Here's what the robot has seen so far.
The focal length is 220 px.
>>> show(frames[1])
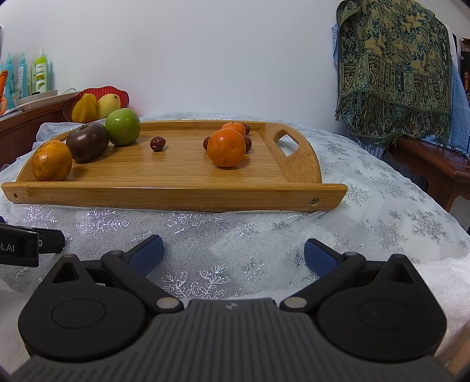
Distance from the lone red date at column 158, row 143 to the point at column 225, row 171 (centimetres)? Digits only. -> 11.0
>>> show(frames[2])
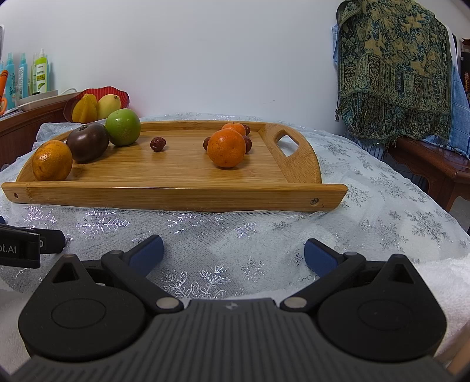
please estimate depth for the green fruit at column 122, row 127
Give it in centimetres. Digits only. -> 28.4
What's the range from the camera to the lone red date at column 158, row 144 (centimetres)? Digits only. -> 27.8
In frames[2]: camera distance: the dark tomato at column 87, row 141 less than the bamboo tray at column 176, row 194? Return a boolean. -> false
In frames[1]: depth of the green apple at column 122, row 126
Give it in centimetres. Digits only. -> 28.3
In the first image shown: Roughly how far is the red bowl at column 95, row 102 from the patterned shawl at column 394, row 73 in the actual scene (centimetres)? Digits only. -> 94.8
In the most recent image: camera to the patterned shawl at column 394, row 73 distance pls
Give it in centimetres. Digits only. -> 52.4
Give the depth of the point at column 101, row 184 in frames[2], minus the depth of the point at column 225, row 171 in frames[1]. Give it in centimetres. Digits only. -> -7.3
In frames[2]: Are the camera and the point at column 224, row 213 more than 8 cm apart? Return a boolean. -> true
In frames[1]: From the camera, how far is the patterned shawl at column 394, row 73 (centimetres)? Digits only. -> 52.3
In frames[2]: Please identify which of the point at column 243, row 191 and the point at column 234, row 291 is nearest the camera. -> point at column 234, row 291
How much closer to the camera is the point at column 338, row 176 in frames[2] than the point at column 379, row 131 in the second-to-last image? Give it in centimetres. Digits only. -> 30.9
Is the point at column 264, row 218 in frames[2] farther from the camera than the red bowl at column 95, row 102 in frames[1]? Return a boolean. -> false
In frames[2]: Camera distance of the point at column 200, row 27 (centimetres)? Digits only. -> 57.3
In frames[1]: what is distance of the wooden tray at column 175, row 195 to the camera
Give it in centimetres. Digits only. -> 16.8
